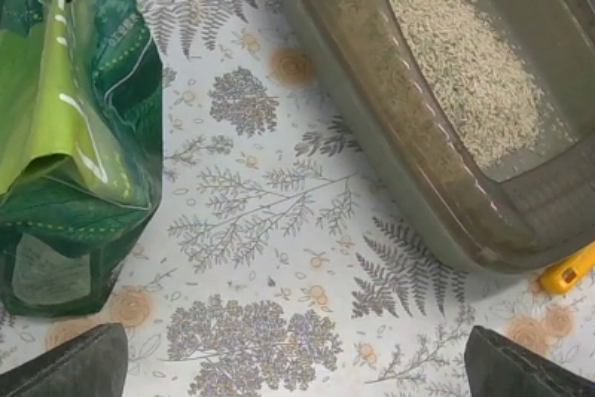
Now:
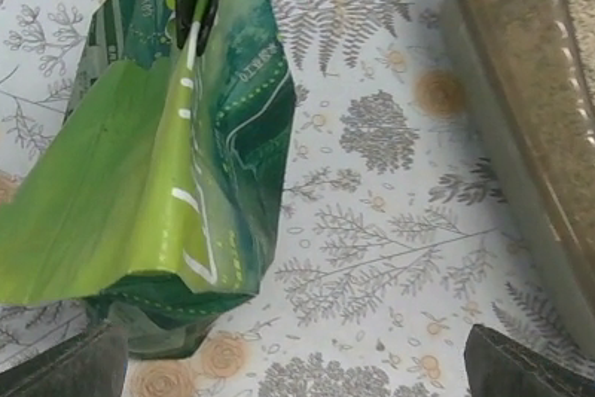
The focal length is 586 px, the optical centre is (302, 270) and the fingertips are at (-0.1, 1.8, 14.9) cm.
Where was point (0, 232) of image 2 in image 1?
out of view
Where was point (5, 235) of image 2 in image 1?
out of view
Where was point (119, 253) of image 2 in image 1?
[20, 156]
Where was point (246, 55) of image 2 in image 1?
[111, 24]
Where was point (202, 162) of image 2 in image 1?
[83, 97]
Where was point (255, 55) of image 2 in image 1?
[119, 24]
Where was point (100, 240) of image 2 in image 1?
[2, 159]
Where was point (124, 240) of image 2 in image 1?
[23, 147]
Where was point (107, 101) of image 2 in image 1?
out of view
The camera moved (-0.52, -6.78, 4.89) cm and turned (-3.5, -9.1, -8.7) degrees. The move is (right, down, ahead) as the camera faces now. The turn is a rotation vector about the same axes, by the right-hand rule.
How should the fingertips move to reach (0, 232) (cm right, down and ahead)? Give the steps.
Match in image 1: out of view, so can't triangulate
Depth ≈ 23.6 cm
Right of the camera = (x - centre x) * depth / focal length = (0 - 302) * 23.6 / 586 = -12.2 cm
Down from the camera = (y - centre y) * depth / focal length = (232 - 270) * 23.6 / 586 = -1.5 cm
From the fingertips = (right, down, depth) - fingertips = (-12.2, -1.5, 23.6) - (-0.1, 1.8, 14.9) = (-12.1, -3.3, 8.7) cm
Between the fingers? no
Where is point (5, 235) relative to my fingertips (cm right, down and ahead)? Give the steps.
Match in image 1: out of view, so can't triangulate
Depth ≈ 23.4 cm
Right of the camera = (x - centre x) * depth / focal length = (5 - 302) * 23.4 / 586 = -11.9 cm
Down from the camera = (y - centre y) * depth / focal length = (235 - 270) * 23.4 / 586 = -1.4 cm
From the fingertips = (right, down, depth) - fingertips = (-11.9, -1.4, 23.4) - (-0.1, 1.8, 14.9) = (-11.8, -3.2, 8.5) cm
Between the fingers? no
